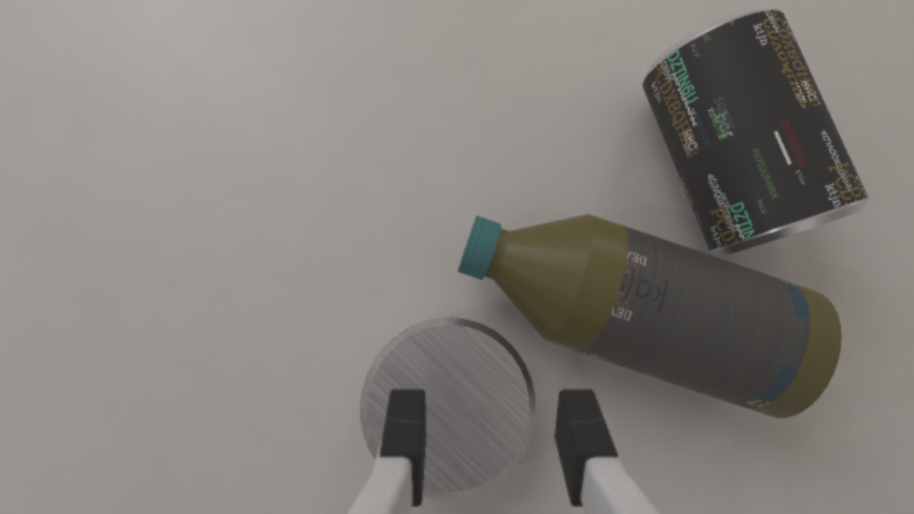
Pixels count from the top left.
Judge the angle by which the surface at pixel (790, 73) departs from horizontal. 10 degrees
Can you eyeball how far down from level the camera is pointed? 80 degrees
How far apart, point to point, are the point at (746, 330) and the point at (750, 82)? 12 cm
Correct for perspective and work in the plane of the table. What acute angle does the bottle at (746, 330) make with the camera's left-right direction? 18 degrees
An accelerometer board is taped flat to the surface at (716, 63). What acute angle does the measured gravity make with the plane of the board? 54 degrees
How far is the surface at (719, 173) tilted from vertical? 26 degrees
